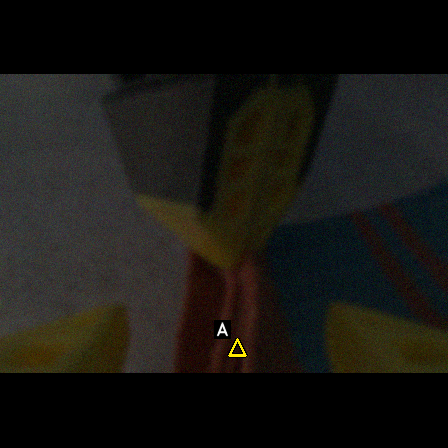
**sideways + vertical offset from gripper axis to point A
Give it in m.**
right: 0.004 m, down: 0.016 m

